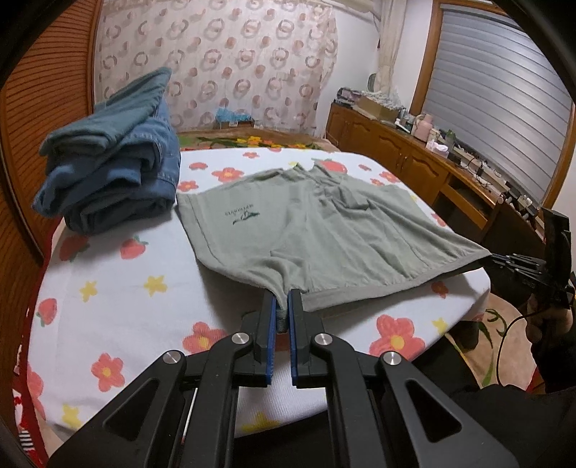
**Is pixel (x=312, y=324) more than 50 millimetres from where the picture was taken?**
Yes

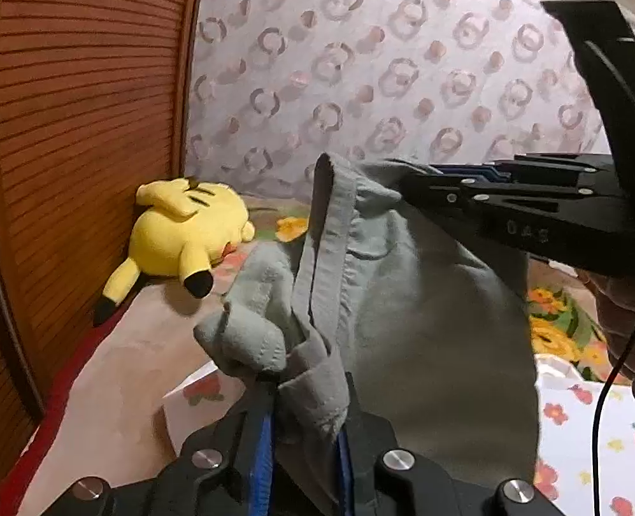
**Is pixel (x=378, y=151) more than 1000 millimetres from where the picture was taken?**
Yes

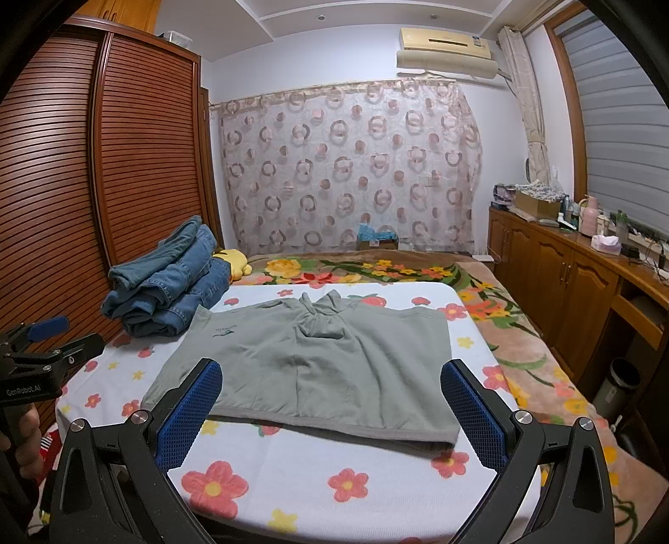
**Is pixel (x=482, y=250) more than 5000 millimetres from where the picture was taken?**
No

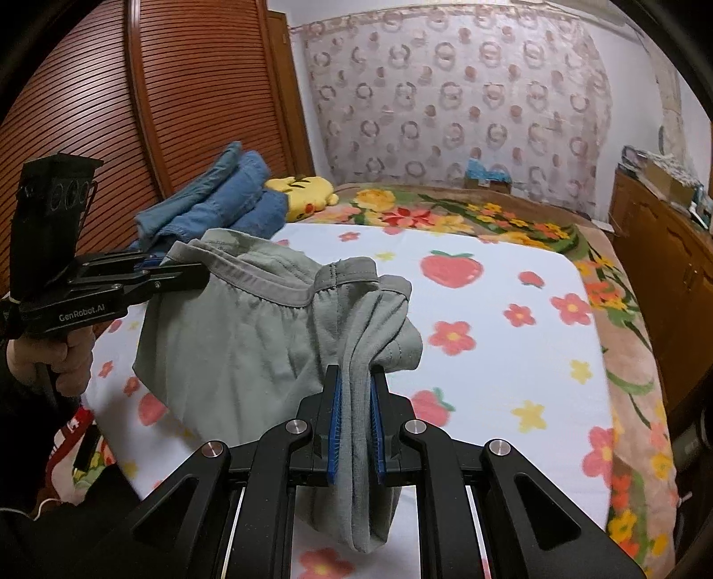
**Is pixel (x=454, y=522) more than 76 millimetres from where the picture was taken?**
No

